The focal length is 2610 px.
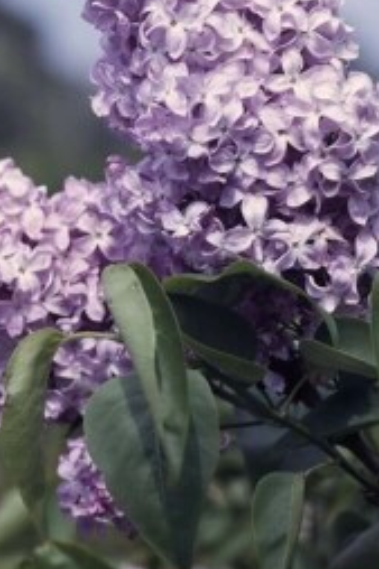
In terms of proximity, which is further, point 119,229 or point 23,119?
point 23,119

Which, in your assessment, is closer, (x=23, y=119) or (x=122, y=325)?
(x=122, y=325)

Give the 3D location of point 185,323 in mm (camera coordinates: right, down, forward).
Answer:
(-2, 16, 1045)

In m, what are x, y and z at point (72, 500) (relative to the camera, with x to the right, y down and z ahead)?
(-0.05, 0.09, 1.13)

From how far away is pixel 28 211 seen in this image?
1.11 metres

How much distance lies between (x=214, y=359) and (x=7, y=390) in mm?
86

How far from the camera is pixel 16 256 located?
110 centimetres

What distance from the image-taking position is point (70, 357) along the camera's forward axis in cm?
110

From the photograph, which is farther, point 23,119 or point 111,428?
point 23,119

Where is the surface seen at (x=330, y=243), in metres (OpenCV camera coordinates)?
(0.06, -0.02, 1.07)

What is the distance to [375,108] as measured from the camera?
107 centimetres

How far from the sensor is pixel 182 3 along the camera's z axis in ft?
3.53

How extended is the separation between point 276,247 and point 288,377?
0.09 meters

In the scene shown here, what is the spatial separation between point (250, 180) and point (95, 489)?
0.54 feet

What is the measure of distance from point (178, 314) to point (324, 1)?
151mm

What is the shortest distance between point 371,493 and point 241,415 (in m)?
0.29

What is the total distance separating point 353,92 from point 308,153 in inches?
1.3

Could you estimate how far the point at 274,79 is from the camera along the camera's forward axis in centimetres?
106

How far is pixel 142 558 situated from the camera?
2.04 m

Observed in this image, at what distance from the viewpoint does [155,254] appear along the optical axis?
1.10m

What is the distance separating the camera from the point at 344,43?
43.0 inches
